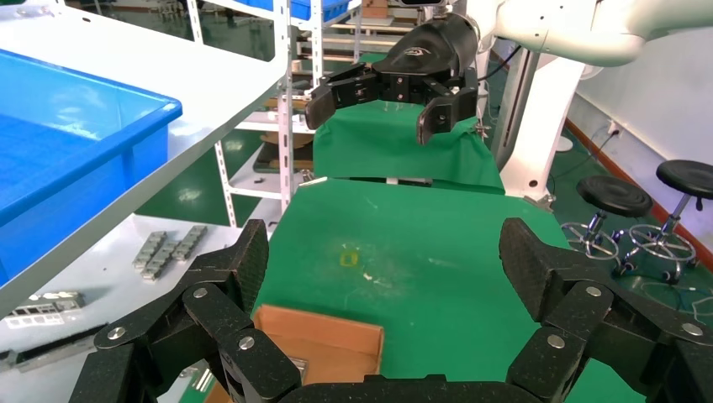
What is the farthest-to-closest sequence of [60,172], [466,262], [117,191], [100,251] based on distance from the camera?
[100,251] → [466,262] → [117,191] → [60,172]

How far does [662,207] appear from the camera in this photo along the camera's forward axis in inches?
88.40

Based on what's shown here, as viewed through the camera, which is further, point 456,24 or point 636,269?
point 636,269

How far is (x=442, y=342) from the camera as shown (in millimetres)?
531

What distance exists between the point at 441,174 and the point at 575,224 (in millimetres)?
1244

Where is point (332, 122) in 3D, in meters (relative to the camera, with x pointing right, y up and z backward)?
(-0.089, 0.299, -1.302)

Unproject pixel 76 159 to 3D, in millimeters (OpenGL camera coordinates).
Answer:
(-202, 34, -260)

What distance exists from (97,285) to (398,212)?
635mm

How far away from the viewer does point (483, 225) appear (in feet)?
2.54

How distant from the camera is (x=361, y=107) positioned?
54.27 inches

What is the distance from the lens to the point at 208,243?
2.798 feet

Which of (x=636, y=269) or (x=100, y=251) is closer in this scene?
(x=100, y=251)

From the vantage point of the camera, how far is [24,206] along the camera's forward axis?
0.727 feet

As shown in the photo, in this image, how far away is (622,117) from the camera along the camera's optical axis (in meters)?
2.66

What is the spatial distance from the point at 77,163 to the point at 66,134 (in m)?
0.19

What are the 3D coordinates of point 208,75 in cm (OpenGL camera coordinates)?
(-25.6, 22.7, -62.9)

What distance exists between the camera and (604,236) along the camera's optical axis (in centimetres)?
196.7

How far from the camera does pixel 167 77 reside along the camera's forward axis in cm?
58.6

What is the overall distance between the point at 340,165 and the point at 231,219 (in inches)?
25.35

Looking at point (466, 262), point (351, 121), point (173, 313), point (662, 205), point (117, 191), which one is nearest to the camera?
point (173, 313)

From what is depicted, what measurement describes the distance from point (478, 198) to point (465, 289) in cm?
30.8

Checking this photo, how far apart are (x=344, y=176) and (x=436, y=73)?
1.08 meters

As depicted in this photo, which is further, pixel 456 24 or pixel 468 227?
pixel 468 227
